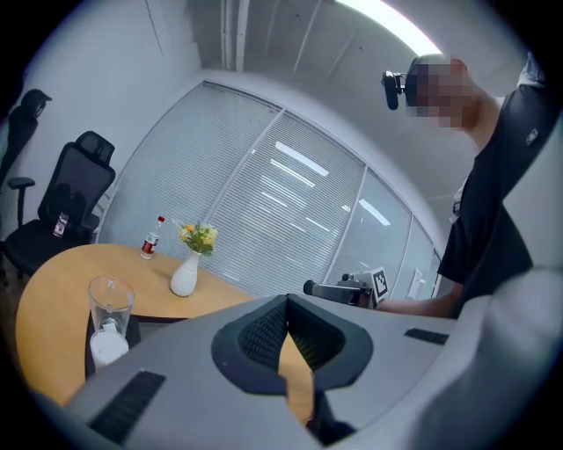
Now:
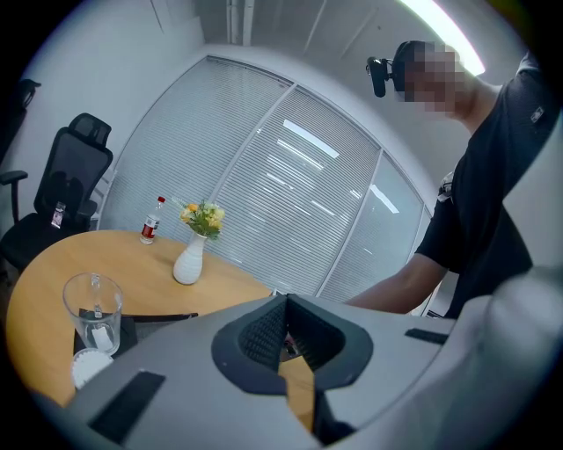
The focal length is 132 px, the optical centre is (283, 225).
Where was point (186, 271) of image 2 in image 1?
[182, 284]
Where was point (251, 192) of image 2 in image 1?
[244, 211]
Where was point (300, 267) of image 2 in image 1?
[293, 281]
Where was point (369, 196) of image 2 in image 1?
[357, 210]
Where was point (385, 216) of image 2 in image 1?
[376, 228]
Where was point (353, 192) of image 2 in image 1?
[344, 207]
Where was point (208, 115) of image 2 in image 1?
[205, 138]
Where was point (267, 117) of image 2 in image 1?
[260, 140]
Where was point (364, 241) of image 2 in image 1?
[356, 253]
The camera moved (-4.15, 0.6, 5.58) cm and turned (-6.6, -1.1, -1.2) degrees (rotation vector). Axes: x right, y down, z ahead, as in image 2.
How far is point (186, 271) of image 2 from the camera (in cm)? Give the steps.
In image 1: (182, 284)
Lens distortion: too large to triangulate
Depth by eye ≈ 39.9 cm
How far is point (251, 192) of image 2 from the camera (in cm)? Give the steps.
In image 1: (244, 211)
Lens distortion: small
Without the rotation = (244, 211) rotated by (6.6, 1.1, 1.2) degrees = (246, 195)
Parallax in x = 246 − 251 = -5 px, too small to triangulate
Depth by eye ≈ 92.1 cm
